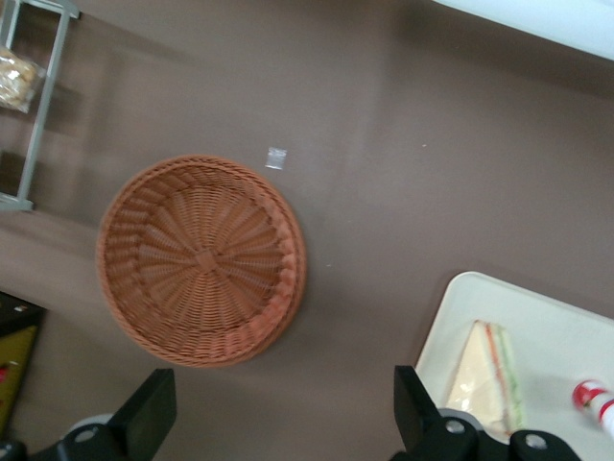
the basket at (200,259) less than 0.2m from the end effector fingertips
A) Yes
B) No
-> B
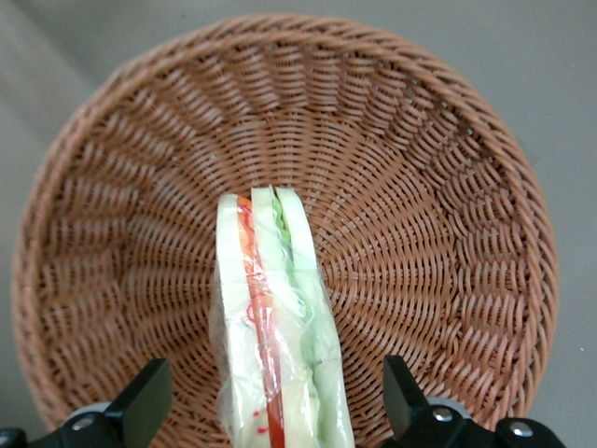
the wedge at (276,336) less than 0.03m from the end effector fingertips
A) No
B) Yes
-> B
